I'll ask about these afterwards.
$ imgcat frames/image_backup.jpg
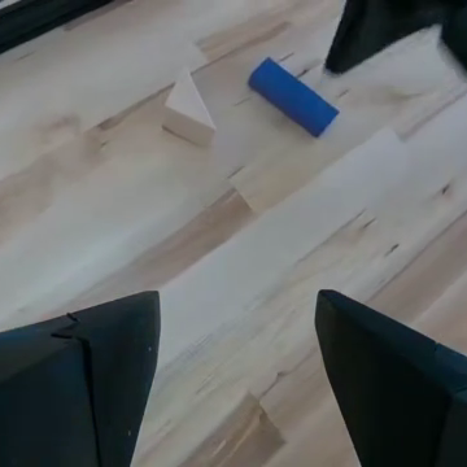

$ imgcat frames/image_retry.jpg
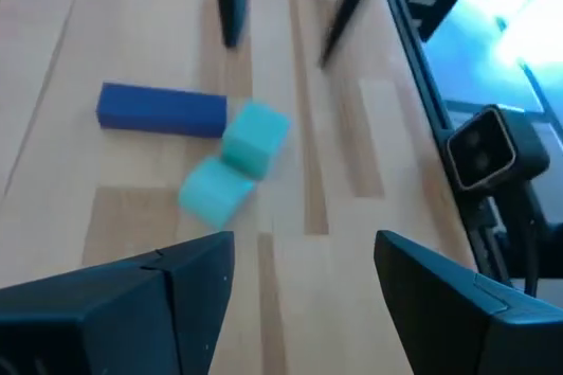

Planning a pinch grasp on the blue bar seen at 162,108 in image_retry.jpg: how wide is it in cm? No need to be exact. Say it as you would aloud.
three centimetres
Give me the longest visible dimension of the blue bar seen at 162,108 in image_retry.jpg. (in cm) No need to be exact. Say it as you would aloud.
eight centimetres
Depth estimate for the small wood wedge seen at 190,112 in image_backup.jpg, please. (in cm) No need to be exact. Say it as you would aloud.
thirty-one centimetres
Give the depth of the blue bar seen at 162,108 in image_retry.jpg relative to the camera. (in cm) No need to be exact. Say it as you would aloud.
twenty-one centimetres
